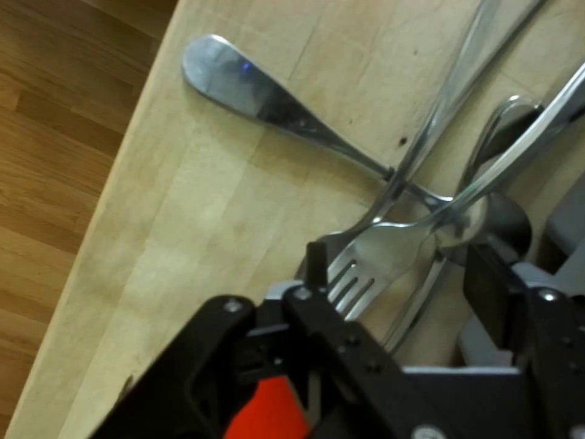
Question: Which one is more distant from the lens: the fork at column 389, row 246 or pixel column 471, row 19? Format: JSON
Answer: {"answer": "fork at column 389, row 246"}

Question: how far the fork at column 389, row 246 from pixel column 565, row 66
(Unit: inches) Format: JSON
Answer: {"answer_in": 3.9}

Question: I need the actual distance from pixel column 369, row 39 to the spoon at column 503, row 228, not the on-screen one. (Unit: inches) Format: JSON
Answer: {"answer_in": 3.8}

Question: Looking at this photo, is the spoon at column 503, row 228 or pixel column 369, row 39 farther from where the picture was taken? Format: JSON
Answer: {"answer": "spoon at column 503, row 228"}

Question: Give an estimate of the distance between pixel column 471, row 19 and pixel column 448, row 265. (Unit: inches) Format: JSON
Answer: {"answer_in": 3.9}

Question: Does the gap between the lens and pixel column 565, row 66 exceed 10 in? Format: JSON
Answer: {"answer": false}

Question: distance camera pixel column 92, row 313
(Unit: inches) Format: JSON
Answer: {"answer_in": 7.7}

Question: What's the depth of pixel column 41, row 187 in this frame (inches)? Format: JSON
Answer: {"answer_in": 43.2}

